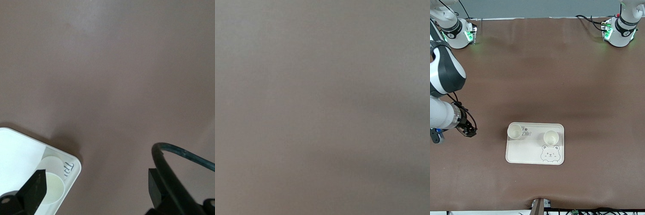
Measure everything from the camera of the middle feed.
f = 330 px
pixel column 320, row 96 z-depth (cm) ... 55.9
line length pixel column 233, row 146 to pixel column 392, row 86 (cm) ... 28.4
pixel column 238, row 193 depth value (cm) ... 57.5
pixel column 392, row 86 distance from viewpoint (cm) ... 56.4
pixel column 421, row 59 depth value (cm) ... 56.1
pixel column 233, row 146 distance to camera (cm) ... 56.1
